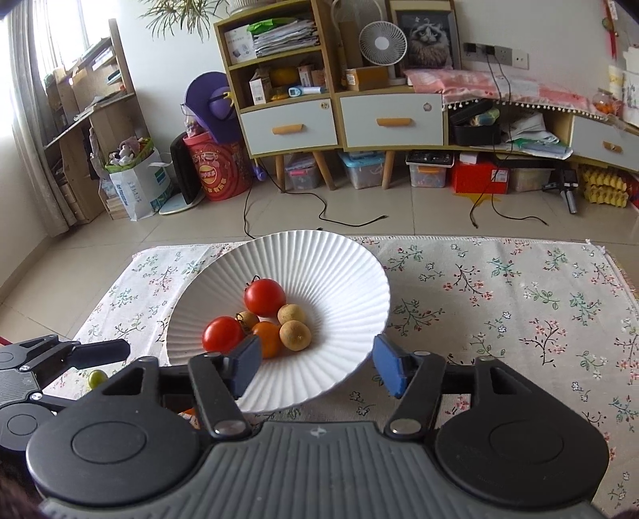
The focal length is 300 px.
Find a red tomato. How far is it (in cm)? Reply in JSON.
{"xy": [264, 296], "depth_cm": 27.8}
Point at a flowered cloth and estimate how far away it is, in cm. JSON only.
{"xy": [553, 309], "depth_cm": 23.4}
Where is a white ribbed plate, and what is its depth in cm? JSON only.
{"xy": [324, 272], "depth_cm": 30.4}
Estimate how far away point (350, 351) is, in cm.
21.6
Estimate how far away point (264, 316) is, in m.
0.28
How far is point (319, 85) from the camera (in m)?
1.00
